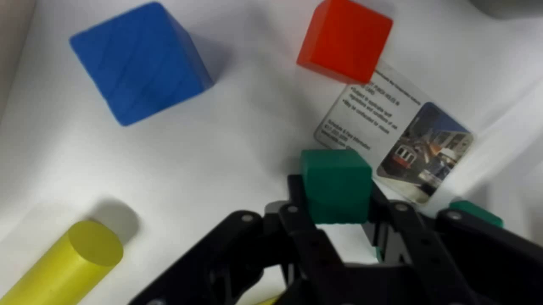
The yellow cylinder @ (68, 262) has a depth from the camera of 14.5 cm.
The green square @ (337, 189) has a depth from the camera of 14.3 cm.
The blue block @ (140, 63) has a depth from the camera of 9.7 cm.
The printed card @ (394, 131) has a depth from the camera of 17.4 cm.
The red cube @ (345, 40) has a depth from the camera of 13.1 cm.
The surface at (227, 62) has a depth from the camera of 15.5 cm.
